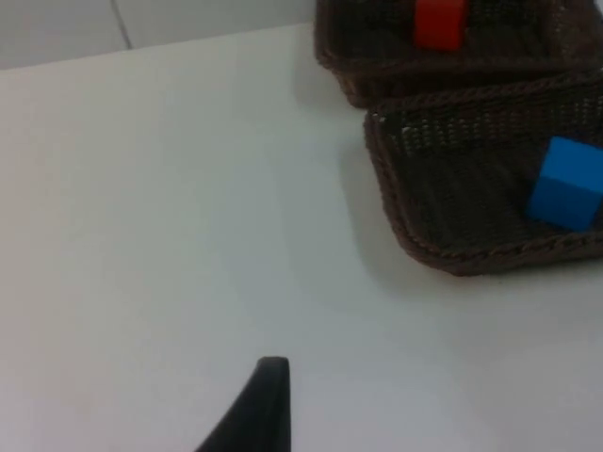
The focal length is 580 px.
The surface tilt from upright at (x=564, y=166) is 89°.
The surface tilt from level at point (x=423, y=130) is 70°.
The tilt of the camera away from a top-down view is 41°.
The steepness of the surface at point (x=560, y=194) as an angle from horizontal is 89°.
